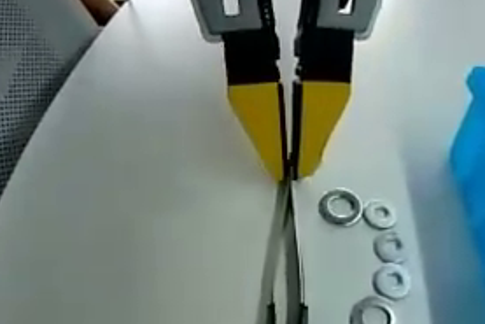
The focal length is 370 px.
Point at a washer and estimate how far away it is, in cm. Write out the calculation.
Pixel: (342, 209)
Endpoints: (319, 208), (363, 208)
Size in pixels = 363 - 319 = 44 px
Real size ≈ 2.0 cm
Distance from the camera = focal length * real size / size in pixels = 370 * 2.0 / 44 = 16.8 cm
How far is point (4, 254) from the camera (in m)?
0.140
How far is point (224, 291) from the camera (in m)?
0.139
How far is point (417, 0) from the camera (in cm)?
31.7
